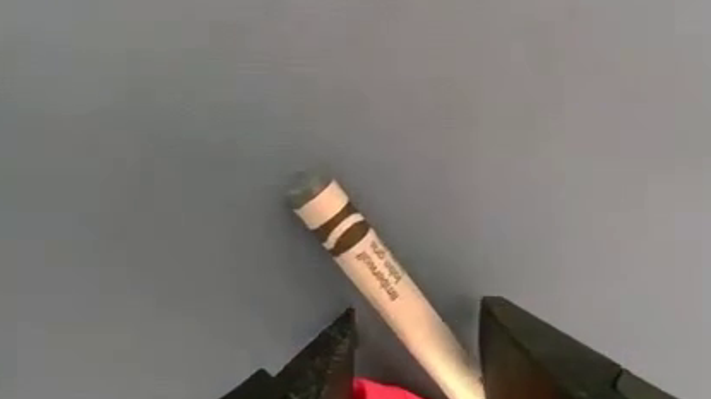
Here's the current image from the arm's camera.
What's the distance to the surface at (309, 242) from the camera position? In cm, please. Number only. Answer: 10
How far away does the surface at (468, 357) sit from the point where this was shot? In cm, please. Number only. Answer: 10
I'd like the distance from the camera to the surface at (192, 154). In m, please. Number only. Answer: 0.09
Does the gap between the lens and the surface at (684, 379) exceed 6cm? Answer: yes
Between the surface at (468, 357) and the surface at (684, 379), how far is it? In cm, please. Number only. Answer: 6
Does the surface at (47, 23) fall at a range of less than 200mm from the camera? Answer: yes
